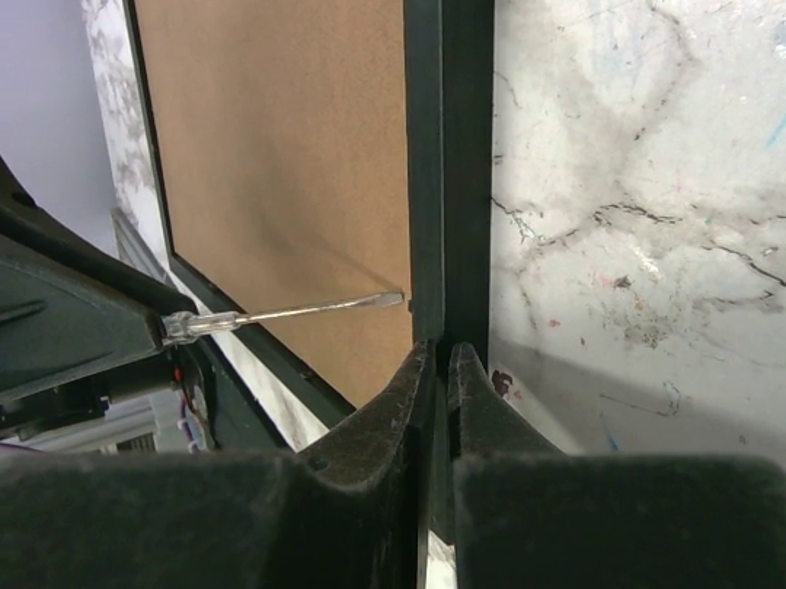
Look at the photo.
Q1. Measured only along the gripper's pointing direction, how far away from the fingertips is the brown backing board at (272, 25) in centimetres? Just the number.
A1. 11.8

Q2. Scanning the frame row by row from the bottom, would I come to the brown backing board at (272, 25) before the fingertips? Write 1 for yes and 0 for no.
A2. 0

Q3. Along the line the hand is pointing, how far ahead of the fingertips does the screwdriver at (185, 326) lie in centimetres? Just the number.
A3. 2.2

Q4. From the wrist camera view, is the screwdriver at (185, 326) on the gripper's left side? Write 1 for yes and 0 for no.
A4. 1

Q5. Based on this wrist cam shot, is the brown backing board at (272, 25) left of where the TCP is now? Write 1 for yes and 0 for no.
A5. 1

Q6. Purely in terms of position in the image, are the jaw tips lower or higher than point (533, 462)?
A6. higher

